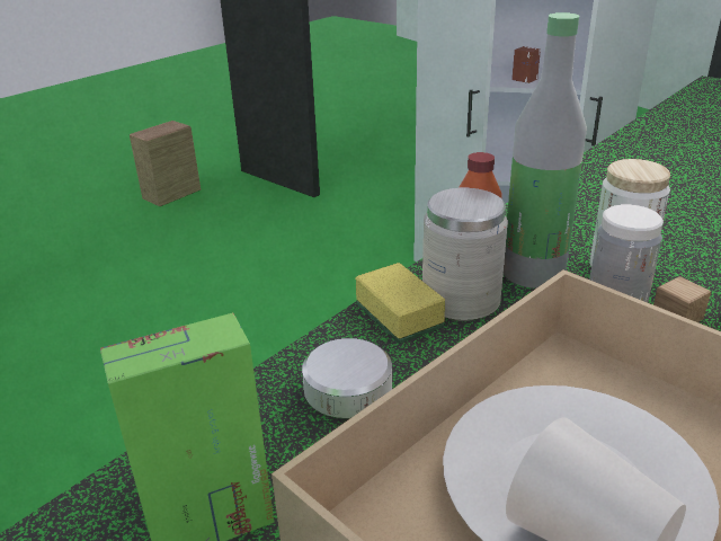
[request] need distance the box at column 193, row 429 to the sponge at column 400, row 302
A. 31.9 centimeters
B. 19.4 centimeters
[reply] A. 31.9 centimeters
[request] the spot at pixel column 616, row 256 further than 100 centimeters from cam
A. Yes
B. No
[reply] B. No
[request] Estimate the camera's range to the sponge at column 400, row 302.
A. 27.6 centimeters
B. 119.7 centimeters
C. 73.4 centimeters
D. 45.0 centimeters
[reply] C. 73.4 centimeters
[request] Checking: how far is the cube at column 683, row 299 from the cup at column 587, row 493?
A. 34.8 centimeters
B. 19.7 centimeters
C. 11.2 centimeters
[reply] A. 34.8 centimeters
[request] what is distance of the cup at column 587, row 493 to the camera
A. 45.6 centimeters
B. 78.8 centimeters
[reply] A. 45.6 centimeters
[request] Given 72 centimeters, is the spot at pixel column 222, row 335 nearer the camera than that?
A. No
B. Yes
[reply] B. Yes
